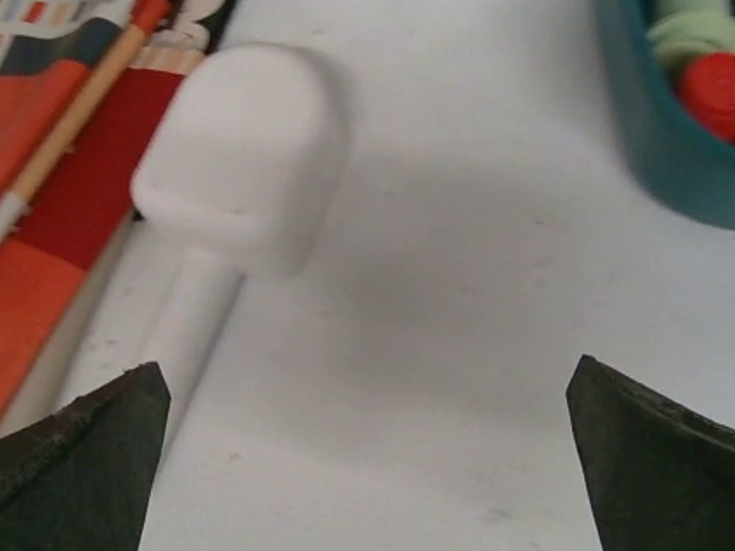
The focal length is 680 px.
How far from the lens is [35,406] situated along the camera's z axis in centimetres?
25.3

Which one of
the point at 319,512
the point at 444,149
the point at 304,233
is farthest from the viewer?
the point at 444,149

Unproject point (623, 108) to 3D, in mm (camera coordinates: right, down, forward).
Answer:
(96, -63, 262)

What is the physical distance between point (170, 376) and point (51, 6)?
0.633 ft

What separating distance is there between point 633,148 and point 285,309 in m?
0.15

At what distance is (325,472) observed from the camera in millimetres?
248

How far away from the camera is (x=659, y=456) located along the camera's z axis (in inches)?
4.09

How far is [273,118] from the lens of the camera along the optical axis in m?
0.25

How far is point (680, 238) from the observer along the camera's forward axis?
26.5 cm

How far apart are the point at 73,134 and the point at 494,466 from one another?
0.21m

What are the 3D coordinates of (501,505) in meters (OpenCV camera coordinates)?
(0.047, 0.080, 0.239)

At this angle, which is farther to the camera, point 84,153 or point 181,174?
point 84,153

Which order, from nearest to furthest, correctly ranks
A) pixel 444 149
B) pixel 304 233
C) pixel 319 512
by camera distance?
pixel 319 512 < pixel 304 233 < pixel 444 149

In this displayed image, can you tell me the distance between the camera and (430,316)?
264 mm

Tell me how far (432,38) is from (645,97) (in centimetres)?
11.3

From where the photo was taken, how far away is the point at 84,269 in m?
0.26

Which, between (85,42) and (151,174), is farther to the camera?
(85,42)

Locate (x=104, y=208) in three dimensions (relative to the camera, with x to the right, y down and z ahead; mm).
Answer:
(-106, -27, 267)

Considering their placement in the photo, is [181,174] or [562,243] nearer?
[181,174]

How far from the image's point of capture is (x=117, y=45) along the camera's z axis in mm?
288

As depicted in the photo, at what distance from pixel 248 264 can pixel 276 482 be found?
0.08 metres

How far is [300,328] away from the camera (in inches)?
10.53

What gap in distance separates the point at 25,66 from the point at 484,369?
24.1 cm
